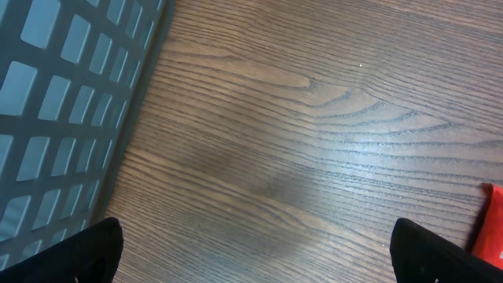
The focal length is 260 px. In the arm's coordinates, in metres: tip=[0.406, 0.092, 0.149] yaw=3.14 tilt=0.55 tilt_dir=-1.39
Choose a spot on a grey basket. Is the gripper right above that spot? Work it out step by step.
Grey basket: at (81, 45)
Spot straight below the gripper: (268, 189)
Gap right in the picture ≈ -0.106 m
Gap up in the picture ≈ 0.095 m
Picture right, in the arm's axes = (cos(yaw), sin(yaw)) = (cos(3.14), sin(3.14)) = (-1.000, 0.002)
Picture up, in the arm's axes = (-sin(yaw), cos(yaw)) = (-0.002, -1.000)
Move = gap right × picture right + gap up × picture up = -0.106 × (-1.000, 0.002) + 0.095 × (-0.002, -1.000) = (0.106, -0.095) m
Target = tip + move = (0.406, 0.092) + (0.106, -0.095) = (0.512, -0.003) m
Distance to move = √(0.106² + (-0.095)²) = 0.142 m
Lined up (within 0.02 m)? 0.142 ≥ 0.02, so no
